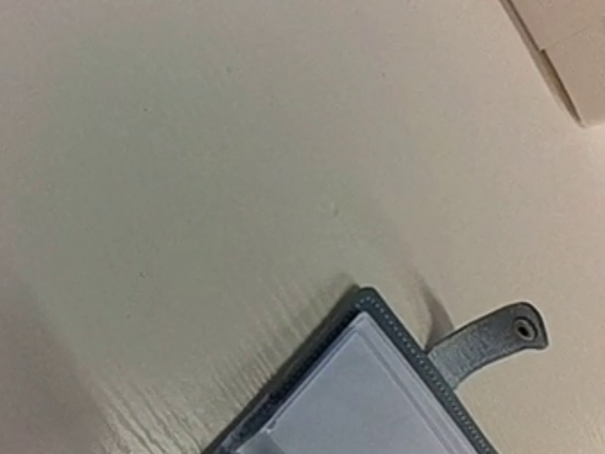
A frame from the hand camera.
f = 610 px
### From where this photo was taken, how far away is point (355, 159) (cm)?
24.5 cm

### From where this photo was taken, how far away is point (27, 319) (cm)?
16.3 cm

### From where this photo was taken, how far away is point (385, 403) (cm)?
21.2 cm

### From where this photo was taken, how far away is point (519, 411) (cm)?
26.4 cm

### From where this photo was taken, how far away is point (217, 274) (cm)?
19.9 cm

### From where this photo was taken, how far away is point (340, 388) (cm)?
20.4 cm

